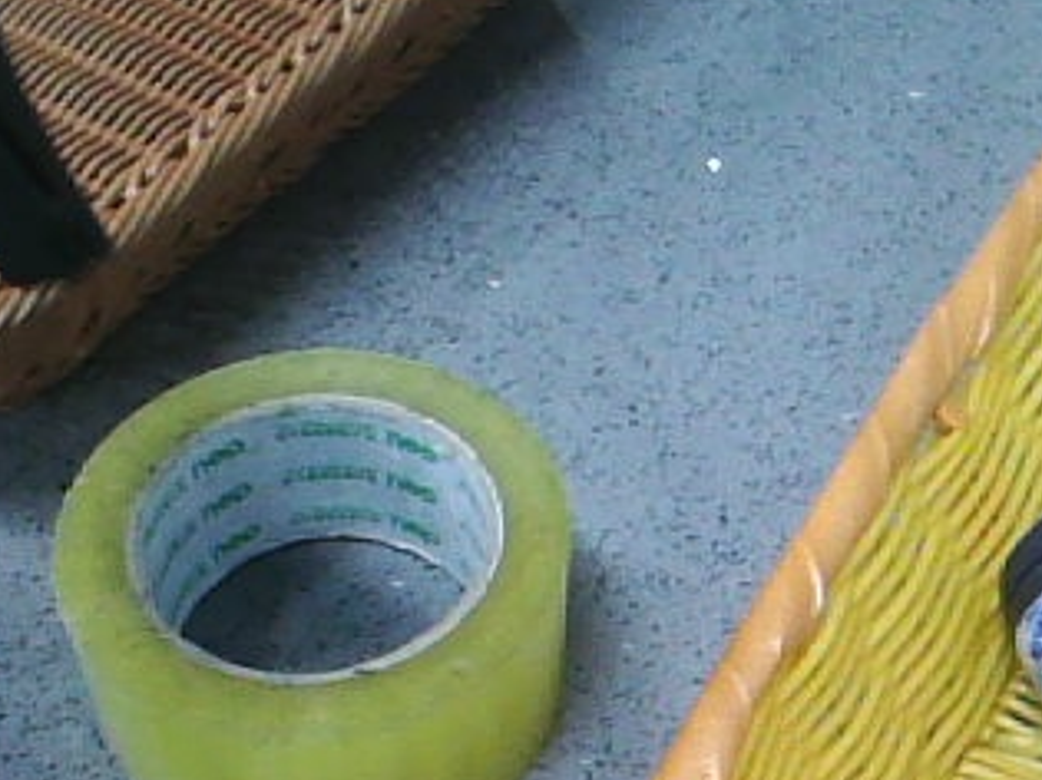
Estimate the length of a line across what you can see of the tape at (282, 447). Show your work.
Actual size: about 10.4 cm
Opposite edges: (61, 604), (564, 604)
Size in the image = 564 - 61 = 503 px
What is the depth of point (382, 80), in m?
0.492
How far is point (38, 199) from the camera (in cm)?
26.3
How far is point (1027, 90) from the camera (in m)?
0.512
